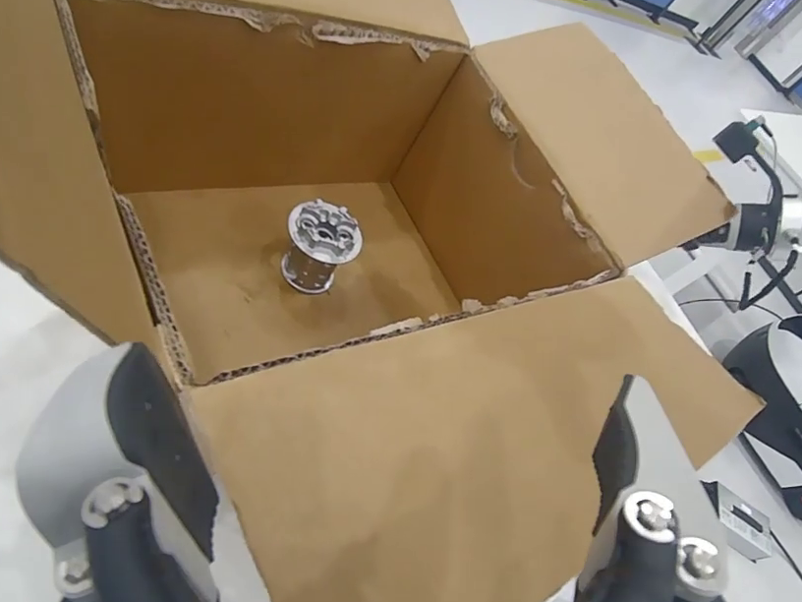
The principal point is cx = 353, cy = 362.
### Give three numbers, x, y, z, in centimetres: the position of the metal fitting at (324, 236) relative to the camera, with axes x right, y up, z forward.
(-4.8, 9.1, 35.4)

